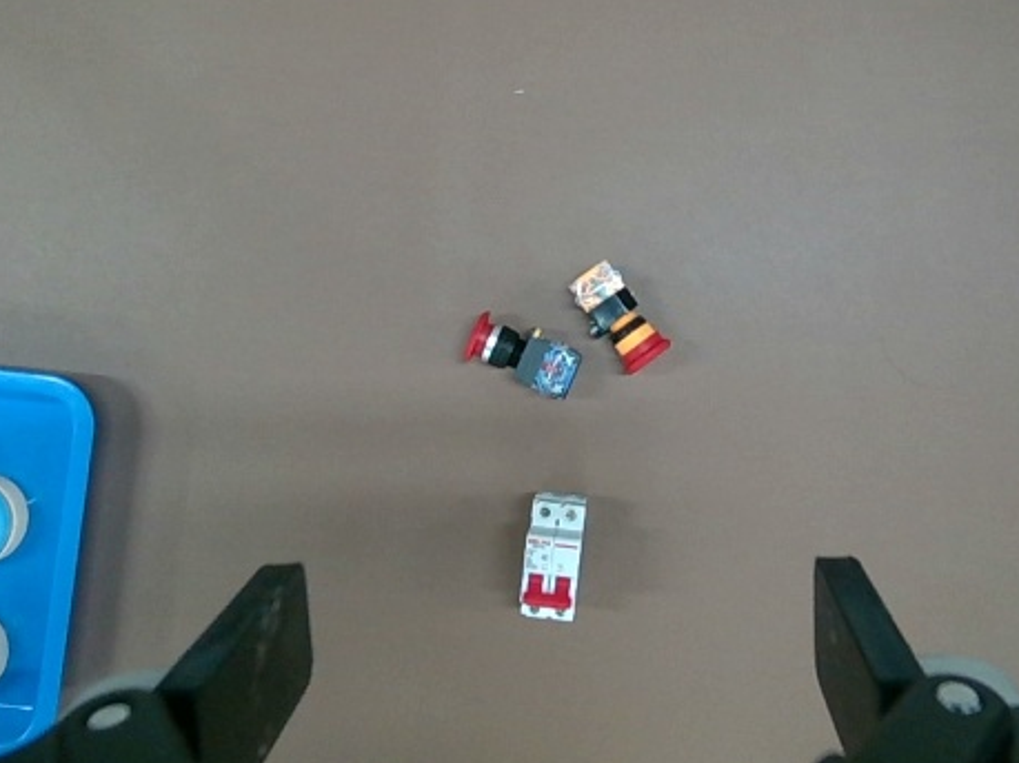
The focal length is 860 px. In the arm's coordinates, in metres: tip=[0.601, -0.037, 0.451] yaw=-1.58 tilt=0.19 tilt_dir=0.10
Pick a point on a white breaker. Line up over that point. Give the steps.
White breaker: at (556, 520)
Where the gripper would land: (611, 390)
Error right in the image ≈ -0.036 m
Error up in the image ≈ -0.081 m
Image right, in the arm's axes = (cos(yaw), sin(yaw)) = (cos(-1.58), sin(-1.58)) = (-0.009, -1.000)
Image up, in the arm's axes = (-sin(yaw), cos(yaw)) = (1.000, -0.009)
Move = error right × image right + error up × image up = -0.036 × (-0.009, -1.000) + (-0.081) × (1.000, -0.009) = (-0.081, 0.037) m
Goal = tip + move = (0.601, -0.037) + (-0.081, 0.037) = (0.520, 0.000) m
Distance to move = √((-0.081)² + 0.037²) = 0.089 m
Lined up before the move (within 0.02 m)? 0.089 ≥ 0.02, so no
